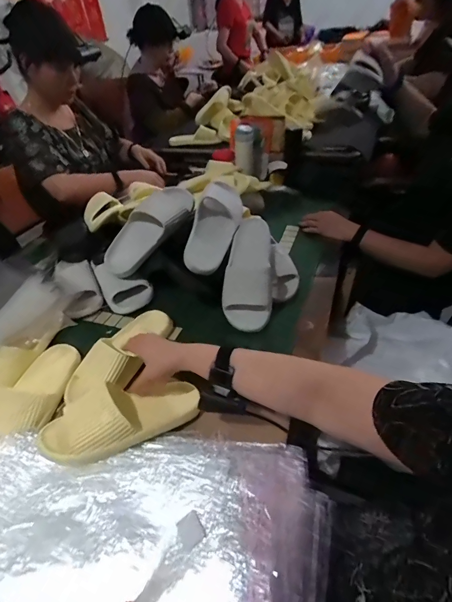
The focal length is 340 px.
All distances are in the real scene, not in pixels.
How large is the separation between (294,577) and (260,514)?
8.1 centimetres

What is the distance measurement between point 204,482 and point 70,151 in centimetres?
130.7

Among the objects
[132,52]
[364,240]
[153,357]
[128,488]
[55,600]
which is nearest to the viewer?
[55,600]

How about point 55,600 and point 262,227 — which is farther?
point 262,227

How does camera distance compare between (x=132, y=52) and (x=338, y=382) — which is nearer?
(x=338, y=382)

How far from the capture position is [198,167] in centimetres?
150.0

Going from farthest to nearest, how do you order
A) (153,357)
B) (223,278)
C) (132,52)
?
(132,52) > (223,278) > (153,357)

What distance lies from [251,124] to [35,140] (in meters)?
0.793

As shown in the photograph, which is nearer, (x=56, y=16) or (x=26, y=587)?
(x=26, y=587)

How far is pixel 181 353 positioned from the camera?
21.56 inches

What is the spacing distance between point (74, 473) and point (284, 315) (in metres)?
0.489

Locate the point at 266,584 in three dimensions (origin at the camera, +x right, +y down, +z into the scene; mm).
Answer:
(46, 318, 377)

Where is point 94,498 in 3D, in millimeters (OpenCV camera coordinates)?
(-182, 275, 468)

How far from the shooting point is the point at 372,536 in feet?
1.743

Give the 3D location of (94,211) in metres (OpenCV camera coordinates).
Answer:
(-0.379, -0.258, 0.970)

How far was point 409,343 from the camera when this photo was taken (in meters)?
1.009

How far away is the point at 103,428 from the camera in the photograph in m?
0.507

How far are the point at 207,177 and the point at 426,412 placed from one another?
1.066m

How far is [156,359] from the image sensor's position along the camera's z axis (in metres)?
0.559

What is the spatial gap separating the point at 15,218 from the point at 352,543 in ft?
5.406

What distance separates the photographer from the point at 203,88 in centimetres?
219.9

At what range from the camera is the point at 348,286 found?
920 mm

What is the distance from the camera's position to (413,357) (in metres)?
0.987
